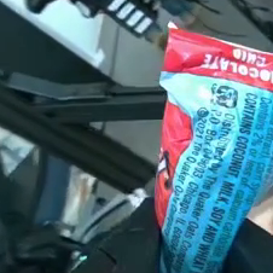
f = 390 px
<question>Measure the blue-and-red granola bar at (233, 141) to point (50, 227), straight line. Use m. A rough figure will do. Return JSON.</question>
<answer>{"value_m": 0.52}</answer>
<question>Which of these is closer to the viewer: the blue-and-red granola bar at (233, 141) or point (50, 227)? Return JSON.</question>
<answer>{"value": "blue-and-red granola bar at (233, 141)"}</answer>
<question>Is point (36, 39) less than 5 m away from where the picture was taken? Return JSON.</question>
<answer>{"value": true}</answer>
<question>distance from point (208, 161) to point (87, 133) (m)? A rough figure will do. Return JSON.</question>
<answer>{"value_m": 0.28}</answer>
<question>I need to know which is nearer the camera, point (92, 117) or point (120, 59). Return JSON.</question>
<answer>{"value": "point (92, 117)"}</answer>
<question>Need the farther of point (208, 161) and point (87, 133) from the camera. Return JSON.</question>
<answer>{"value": "point (87, 133)"}</answer>
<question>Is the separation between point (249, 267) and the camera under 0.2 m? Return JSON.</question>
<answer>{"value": true}</answer>
